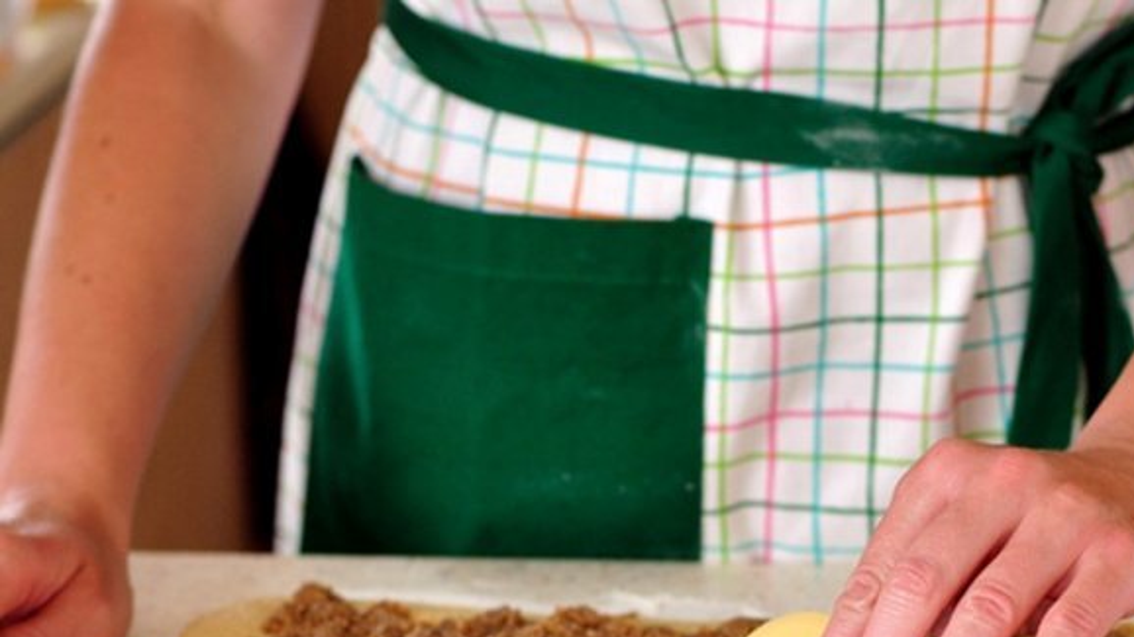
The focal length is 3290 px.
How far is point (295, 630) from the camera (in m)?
1.217
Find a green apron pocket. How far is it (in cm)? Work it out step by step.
Position in the image: (511, 385)
Edge pixels: (318, 385), (699, 385)
Size in the image = 699 - 318 = 381 px
True size ≈ 15.4 cm
Depth = focal length · true size / size in the image = 3290 · 15.4 / 381 = 133.0 cm
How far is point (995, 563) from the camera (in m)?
1.051
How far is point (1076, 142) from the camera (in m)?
1.309
